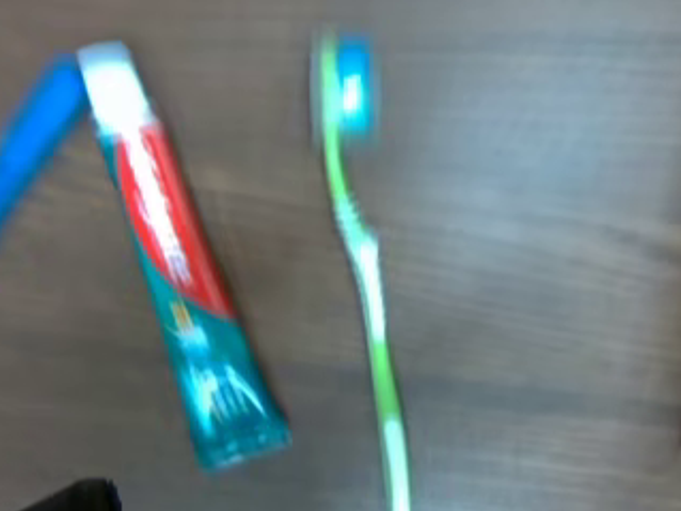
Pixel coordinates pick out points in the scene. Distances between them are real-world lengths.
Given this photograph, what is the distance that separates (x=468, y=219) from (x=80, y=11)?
0.16 metres

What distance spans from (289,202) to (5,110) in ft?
0.34

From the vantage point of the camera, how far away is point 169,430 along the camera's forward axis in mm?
275

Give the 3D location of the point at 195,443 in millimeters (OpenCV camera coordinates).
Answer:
(-52, 69, 266)

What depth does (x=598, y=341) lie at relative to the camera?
0.26m

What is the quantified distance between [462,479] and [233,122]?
0.528ft

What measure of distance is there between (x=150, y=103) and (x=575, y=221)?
16.2cm

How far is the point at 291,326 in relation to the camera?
0.27 meters

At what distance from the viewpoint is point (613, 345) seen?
0.26 metres

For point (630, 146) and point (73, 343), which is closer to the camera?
point (630, 146)

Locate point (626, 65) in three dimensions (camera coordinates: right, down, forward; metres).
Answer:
(0.108, -0.073, 0.250)

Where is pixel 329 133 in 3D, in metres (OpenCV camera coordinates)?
(-0.003, -0.043, 0.252)

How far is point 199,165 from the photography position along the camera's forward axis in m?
0.27

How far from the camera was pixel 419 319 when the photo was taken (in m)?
0.26

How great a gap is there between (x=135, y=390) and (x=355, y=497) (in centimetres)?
9.2

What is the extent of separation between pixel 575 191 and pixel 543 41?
2.26 inches

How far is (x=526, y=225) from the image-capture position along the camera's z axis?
258 millimetres

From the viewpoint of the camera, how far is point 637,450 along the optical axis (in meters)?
0.26

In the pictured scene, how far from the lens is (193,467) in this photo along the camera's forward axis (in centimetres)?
27.5
